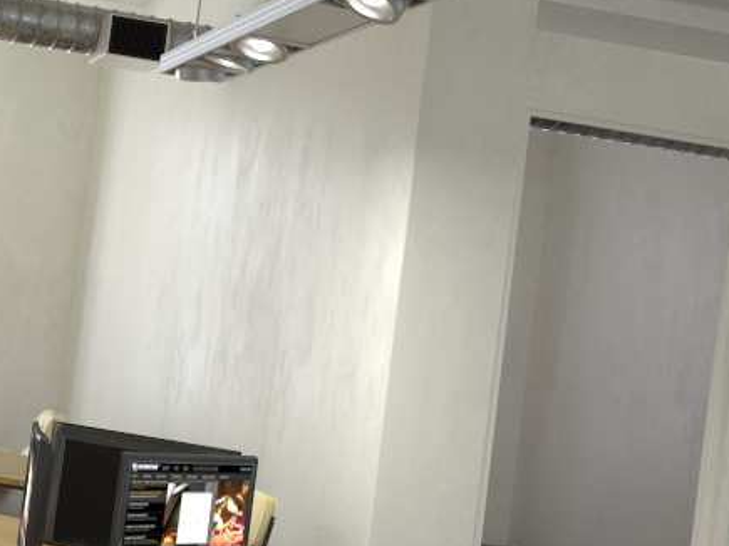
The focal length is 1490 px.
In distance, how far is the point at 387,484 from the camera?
7336mm

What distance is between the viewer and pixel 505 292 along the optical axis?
24.9 feet

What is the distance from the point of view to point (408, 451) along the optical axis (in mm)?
7378

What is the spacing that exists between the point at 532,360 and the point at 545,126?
489 cm

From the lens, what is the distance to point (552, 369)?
1515cm

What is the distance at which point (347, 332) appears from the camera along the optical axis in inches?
308

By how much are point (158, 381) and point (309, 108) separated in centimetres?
292

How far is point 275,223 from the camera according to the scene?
900 centimetres

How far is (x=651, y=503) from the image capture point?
44.2 ft

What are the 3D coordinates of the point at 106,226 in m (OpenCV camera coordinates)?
(-2.22, -0.40, 12.84)

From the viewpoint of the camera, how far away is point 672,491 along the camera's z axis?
43.4 ft

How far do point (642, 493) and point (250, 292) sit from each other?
5561 mm

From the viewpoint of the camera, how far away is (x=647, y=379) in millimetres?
13753

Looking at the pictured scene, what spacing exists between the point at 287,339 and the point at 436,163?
5.42ft

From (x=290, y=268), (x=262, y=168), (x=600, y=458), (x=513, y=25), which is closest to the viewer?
(x=513, y=25)

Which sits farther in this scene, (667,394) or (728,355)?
(667,394)

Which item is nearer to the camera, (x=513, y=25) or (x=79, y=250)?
(x=513, y=25)

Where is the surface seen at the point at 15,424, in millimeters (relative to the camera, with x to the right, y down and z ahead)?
(-3172, 1412, 13457)

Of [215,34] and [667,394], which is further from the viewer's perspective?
[667,394]

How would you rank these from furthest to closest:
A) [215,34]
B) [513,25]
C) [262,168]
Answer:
[262,168], [513,25], [215,34]

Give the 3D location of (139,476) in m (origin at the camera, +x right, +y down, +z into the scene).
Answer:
(-0.77, 0.71, 5.15)

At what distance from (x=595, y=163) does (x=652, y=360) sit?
7.19ft

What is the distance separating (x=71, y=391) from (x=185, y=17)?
377cm
